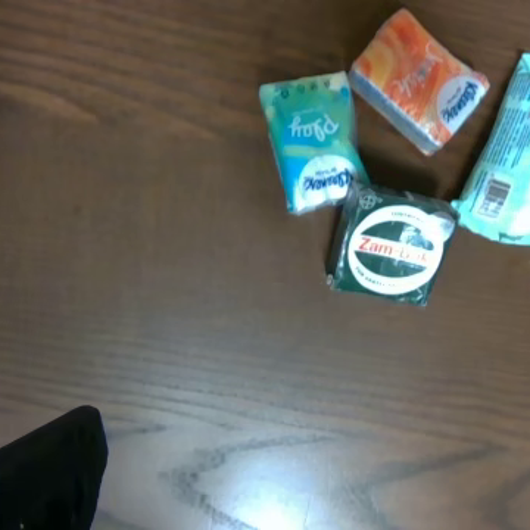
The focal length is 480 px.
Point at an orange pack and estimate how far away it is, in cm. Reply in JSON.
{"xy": [420, 81], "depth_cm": 28.3}
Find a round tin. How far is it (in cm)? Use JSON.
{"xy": [393, 252], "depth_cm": 27.7}
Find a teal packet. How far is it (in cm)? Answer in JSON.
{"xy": [524, 147], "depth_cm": 29.2}
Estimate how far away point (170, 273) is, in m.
0.297
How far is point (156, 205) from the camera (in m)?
0.296
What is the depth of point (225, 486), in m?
0.302
